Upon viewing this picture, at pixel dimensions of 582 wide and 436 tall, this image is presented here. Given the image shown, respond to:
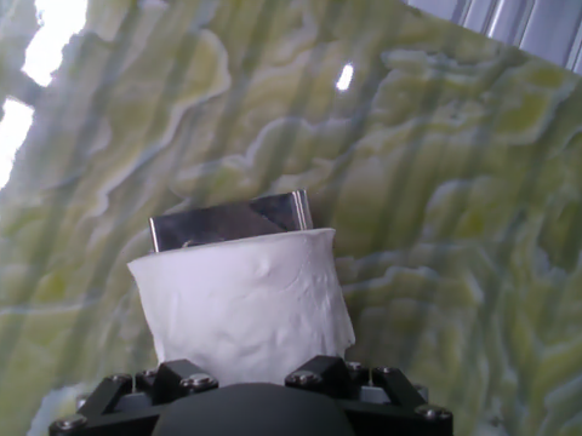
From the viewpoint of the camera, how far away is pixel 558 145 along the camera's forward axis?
0.372 m

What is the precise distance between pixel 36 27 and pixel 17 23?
0.012 m

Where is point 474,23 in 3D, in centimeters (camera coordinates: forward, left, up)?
(37.0, -12.1, 12.9)

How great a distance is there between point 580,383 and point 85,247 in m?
0.331

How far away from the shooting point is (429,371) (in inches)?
14.18

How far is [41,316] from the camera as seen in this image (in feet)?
1.105

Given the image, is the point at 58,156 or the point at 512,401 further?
the point at 512,401

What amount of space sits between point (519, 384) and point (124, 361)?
25.4 centimetres

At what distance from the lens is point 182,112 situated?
348 millimetres

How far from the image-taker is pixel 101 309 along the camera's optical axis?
34.0 centimetres

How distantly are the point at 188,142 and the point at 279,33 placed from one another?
0.303ft

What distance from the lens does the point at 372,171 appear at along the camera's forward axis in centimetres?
36.0

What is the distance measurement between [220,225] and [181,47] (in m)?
0.118

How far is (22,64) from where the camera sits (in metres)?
0.339

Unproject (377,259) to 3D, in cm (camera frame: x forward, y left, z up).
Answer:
(35.9, -5.6, -2.7)

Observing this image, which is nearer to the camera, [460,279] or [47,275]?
[47,275]

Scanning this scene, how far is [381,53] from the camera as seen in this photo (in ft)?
1.187

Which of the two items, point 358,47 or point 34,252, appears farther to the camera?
point 358,47

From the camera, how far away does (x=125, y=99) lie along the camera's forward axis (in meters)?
0.345

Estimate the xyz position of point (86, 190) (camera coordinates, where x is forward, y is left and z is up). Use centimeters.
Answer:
(34.1, 12.9, 1.7)

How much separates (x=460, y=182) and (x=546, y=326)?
0.109m
